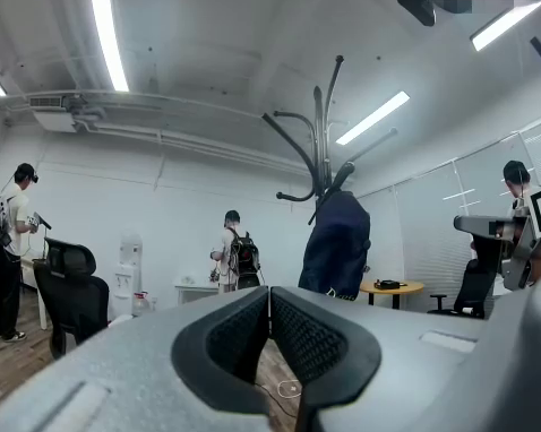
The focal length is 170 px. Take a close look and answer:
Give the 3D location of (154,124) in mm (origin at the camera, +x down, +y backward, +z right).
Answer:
(-1610, -2456, -2084)

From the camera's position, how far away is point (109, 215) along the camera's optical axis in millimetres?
2059

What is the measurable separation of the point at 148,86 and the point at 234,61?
1.503 m

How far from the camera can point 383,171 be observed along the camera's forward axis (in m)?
3.028

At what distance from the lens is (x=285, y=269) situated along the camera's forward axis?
10.090ft

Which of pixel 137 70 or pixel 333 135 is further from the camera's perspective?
pixel 333 135

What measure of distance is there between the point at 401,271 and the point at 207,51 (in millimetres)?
4584

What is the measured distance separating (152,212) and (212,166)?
1285mm

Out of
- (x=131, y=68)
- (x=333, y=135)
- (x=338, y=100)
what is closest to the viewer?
(x=131, y=68)

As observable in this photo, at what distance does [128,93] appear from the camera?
1398 millimetres

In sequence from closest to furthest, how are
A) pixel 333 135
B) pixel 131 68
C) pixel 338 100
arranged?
1. pixel 131 68
2. pixel 338 100
3. pixel 333 135

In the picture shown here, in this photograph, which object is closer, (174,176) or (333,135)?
(174,176)

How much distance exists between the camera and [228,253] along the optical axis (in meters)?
1.872

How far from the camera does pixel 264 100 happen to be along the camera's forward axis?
272.4 centimetres

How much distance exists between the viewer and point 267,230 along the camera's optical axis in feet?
10.127

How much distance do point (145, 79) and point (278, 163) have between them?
2701 millimetres

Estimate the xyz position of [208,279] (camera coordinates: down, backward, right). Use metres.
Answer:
(0.927, -2.309, -0.877)

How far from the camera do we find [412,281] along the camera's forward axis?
2.192 metres

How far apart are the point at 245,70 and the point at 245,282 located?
9.861 feet

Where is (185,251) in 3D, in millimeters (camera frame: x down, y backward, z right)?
(563, -2457, -1311)

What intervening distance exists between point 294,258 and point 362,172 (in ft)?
7.923

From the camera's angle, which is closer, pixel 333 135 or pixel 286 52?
pixel 286 52

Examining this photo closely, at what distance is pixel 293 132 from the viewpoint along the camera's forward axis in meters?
2.912
